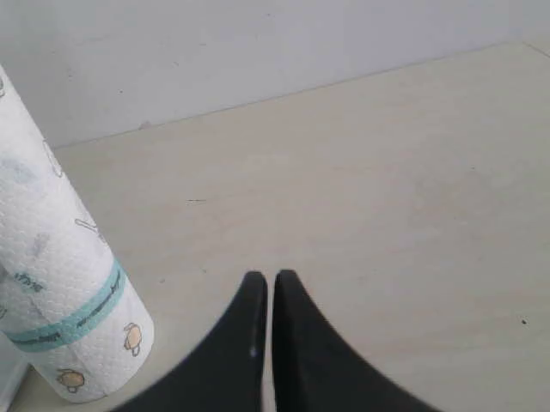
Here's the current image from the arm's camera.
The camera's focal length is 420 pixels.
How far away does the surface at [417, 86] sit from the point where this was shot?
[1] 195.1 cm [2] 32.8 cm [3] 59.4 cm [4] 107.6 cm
3
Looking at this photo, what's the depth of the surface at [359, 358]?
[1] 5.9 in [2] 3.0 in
2
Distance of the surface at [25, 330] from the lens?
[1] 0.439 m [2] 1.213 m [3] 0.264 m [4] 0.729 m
3
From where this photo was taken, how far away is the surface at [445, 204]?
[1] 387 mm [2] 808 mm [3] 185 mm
1
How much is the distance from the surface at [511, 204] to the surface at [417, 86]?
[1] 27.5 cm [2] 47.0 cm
1
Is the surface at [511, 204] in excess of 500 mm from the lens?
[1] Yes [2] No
2
